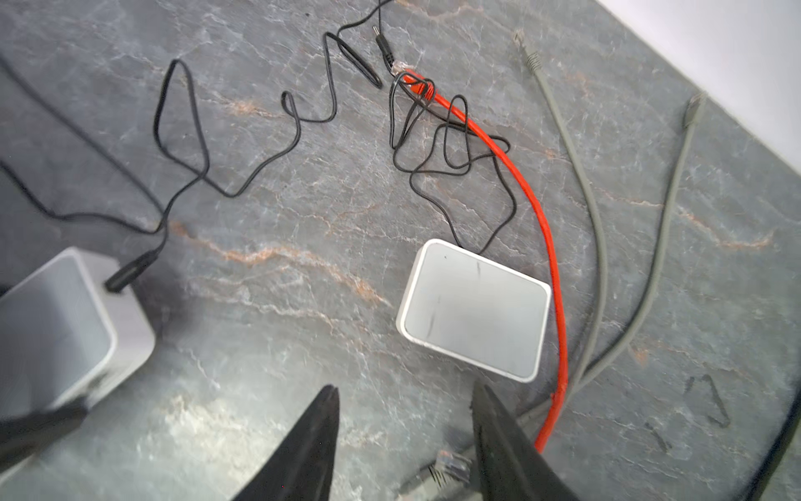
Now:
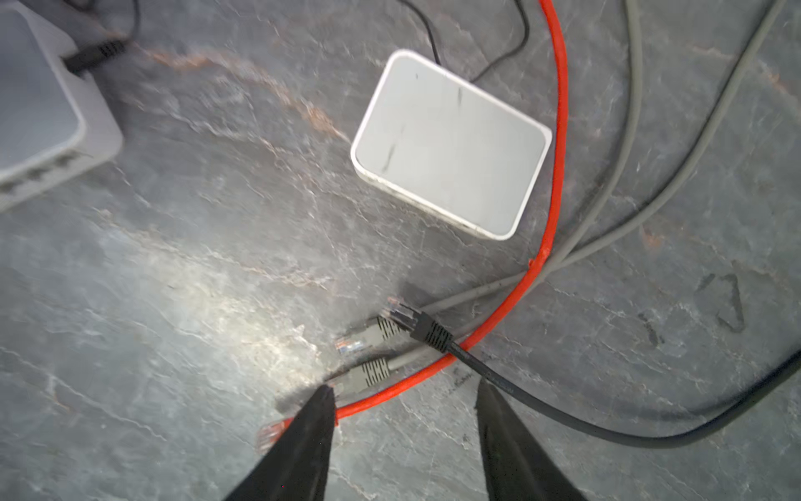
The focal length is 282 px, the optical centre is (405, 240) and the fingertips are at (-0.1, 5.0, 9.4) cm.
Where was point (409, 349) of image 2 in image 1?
[460, 495]
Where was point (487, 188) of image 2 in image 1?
[510, 338]
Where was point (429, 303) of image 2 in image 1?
[471, 445]
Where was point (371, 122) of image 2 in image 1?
[414, 297]
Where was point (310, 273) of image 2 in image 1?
[365, 431]
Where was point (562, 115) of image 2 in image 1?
[554, 271]
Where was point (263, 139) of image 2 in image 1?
[320, 313]
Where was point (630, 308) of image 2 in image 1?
[637, 419]
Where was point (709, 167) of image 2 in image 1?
[666, 288]
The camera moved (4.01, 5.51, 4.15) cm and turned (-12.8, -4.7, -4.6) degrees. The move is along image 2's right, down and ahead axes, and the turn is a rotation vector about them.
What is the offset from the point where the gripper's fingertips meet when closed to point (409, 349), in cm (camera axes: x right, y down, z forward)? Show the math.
Same point in image 1: (460, 495)
Lens distortion: small, but non-square pixels can throw off triangulation
Depth ≈ 18.1 cm
Right of the camera ≈ 0.3 cm
Down from the camera ≈ 6.5 cm
Offset = (right, down, depth) − fingertips = (0.3, 6.5, 18.1) − (-0.1, 5.0, 9.4) = (0.4, 1.5, 8.7) cm
Is that point where the fingertips would close? no
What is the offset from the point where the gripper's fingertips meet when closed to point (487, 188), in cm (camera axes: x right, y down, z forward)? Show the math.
Same point in image 1: (510, 338)
Lens distortion: small, but non-square pixels can throw off triangulation
Depth ≈ 16.5 cm
Right of the camera = (x − centre x) × depth ÷ focal length = (487 − 405) × 16.5 ÷ 282 = 4.8 cm
Down from the camera = (y − centre y) × depth ÷ focal length = (188 − 240) × 16.5 ÷ 282 = -3.0 cm
Offset = (right, down, depth) − fingertips = (4.8, -3.0, 16.5) − (-0.1, 5.0, 9.4) = (4.9, -8.0, 7.1) cm
Is that point where the fingertips would close? no
